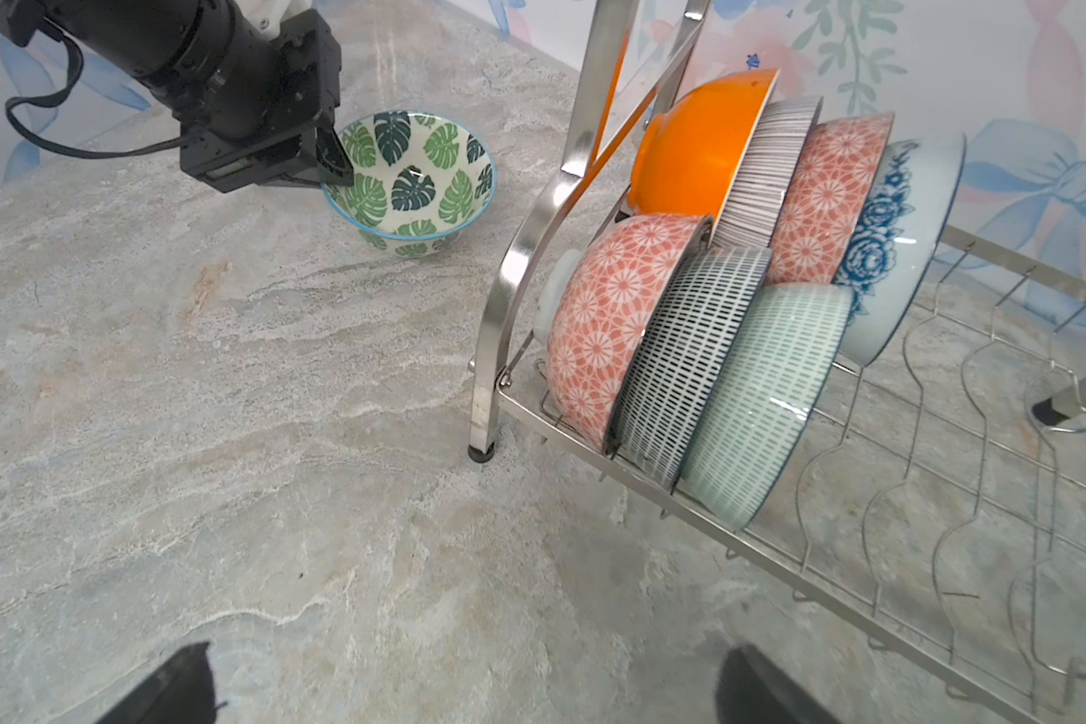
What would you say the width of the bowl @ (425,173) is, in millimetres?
108 millimetres

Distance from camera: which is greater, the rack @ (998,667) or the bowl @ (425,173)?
the bowl

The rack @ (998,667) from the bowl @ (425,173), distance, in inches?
18.0 inches

